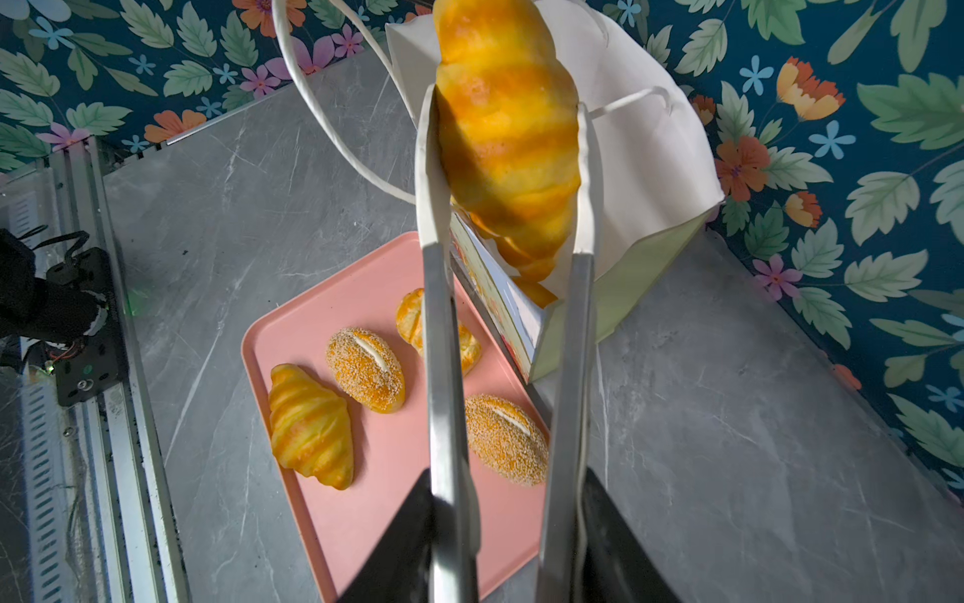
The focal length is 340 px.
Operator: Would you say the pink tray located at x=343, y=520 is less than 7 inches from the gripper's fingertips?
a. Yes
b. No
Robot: b.
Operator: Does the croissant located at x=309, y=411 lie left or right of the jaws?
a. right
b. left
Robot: b.
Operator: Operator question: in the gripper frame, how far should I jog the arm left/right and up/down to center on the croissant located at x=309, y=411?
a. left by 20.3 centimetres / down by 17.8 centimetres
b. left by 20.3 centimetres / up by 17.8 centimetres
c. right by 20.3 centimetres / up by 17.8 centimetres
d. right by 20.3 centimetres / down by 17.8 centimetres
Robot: a.
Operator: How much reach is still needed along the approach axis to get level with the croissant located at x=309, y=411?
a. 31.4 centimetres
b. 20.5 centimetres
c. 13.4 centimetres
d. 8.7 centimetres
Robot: b.
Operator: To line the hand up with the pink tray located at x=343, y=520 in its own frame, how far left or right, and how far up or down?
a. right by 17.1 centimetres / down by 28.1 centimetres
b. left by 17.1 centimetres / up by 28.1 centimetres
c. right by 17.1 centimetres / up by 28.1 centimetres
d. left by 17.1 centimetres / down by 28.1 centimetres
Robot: d.
